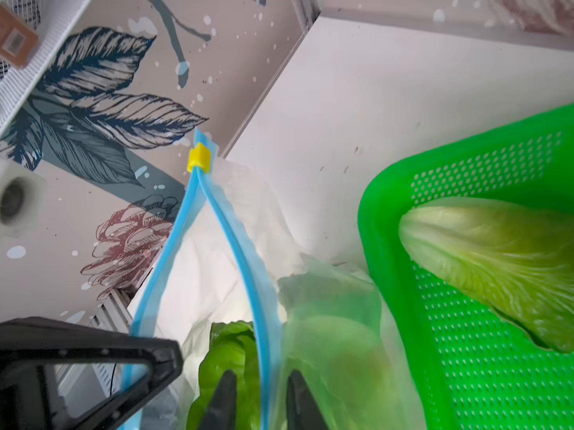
### How far must the end effector travel sideways and vertically to aim directly at the green tray at <491, 387>? Give it in cm.
right 25.0, down 17.9

### remaining end effector advance to the green tray at <491, 387>? Give it in cm. Digits only.
12.5

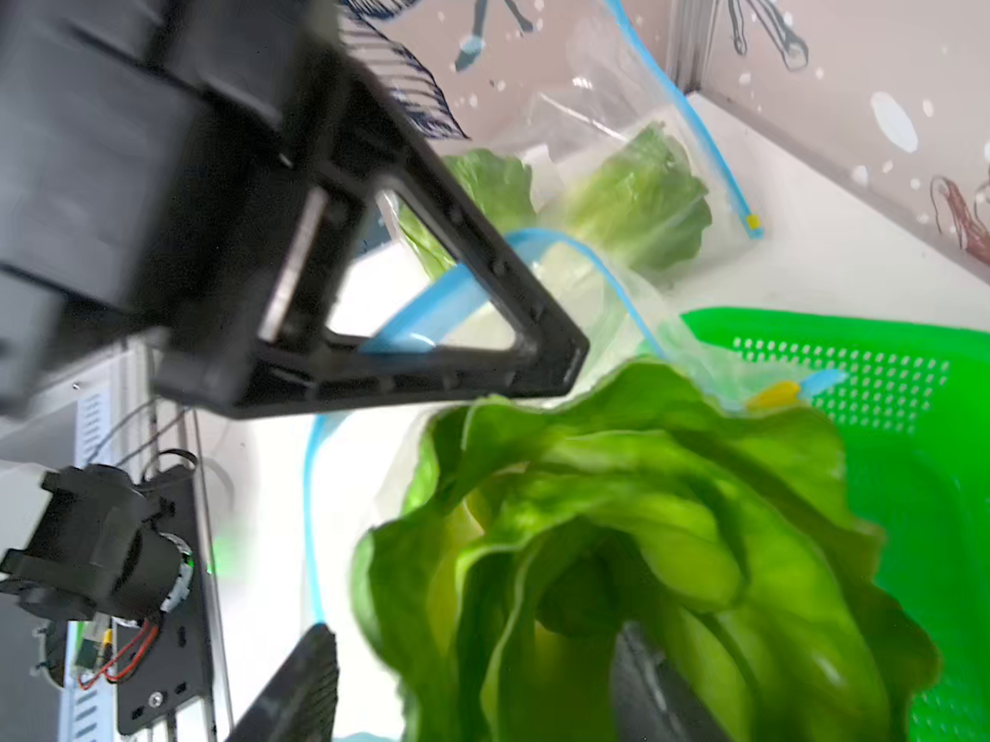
### remaining end effector advance to the basket at <927, 342>? Give it in cm. Digits only.
24.3

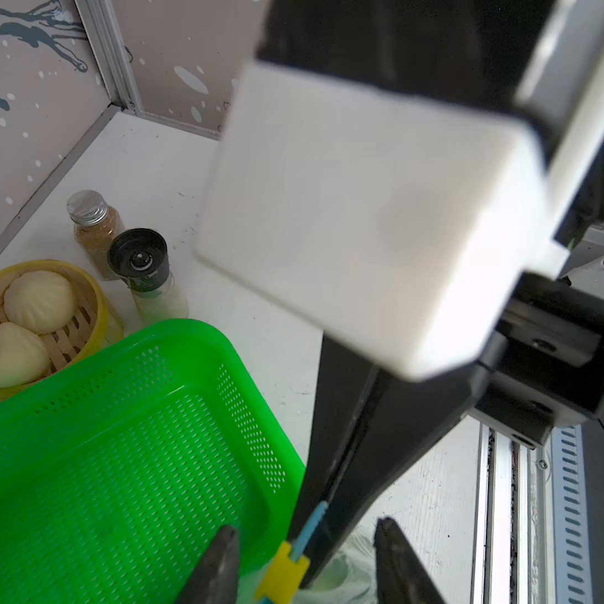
### remaining end effector advance to the empty bright-green perforated plastic basket at <96, 472>? Give it in cm. Digits only.
24.1

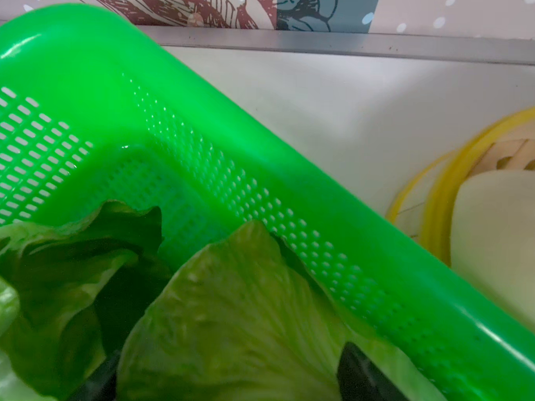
### remaining end effector advance to the pale round bun at <526, 258>? Give it in cm. Digits only.
2.2

